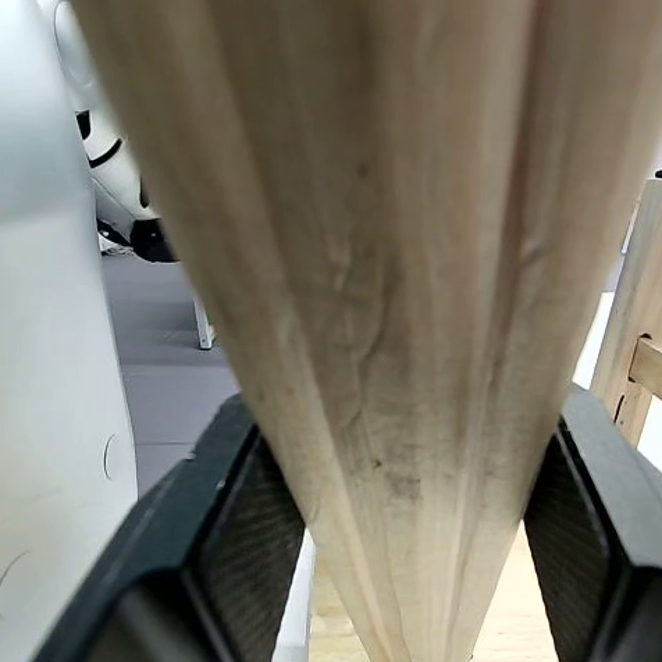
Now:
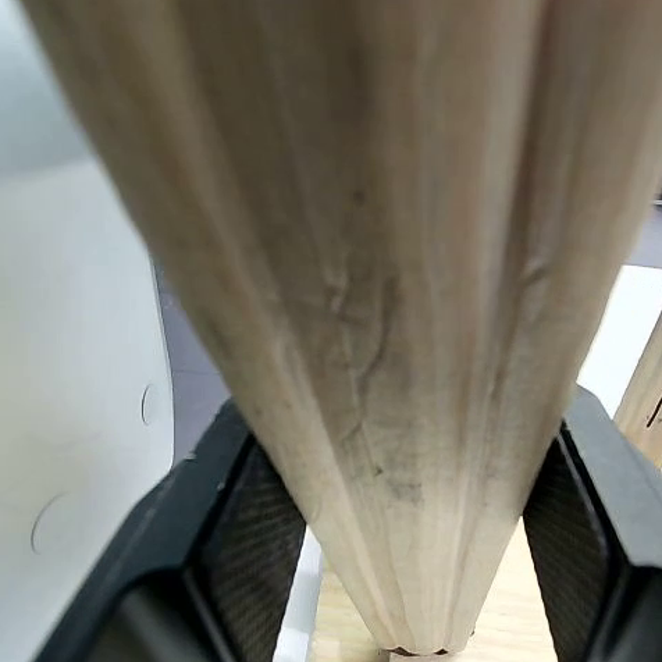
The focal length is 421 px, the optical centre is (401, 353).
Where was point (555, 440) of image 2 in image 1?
on the gripper
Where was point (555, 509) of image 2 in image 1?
on the gripper
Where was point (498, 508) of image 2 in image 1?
on the gripper
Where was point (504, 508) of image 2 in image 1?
on the gripper
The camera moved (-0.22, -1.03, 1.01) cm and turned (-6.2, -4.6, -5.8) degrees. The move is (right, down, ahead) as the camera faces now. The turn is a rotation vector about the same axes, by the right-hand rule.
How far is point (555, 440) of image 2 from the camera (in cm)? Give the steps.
Same point in image 1: it moves with the camera, so can't triangulate
Depth by eye ≈ 6.5 cm
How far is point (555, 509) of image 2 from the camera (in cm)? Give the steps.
Same point in image 1: it moves with the camera, so can't triangulate
Depth by eye ≈ 6.6 cm
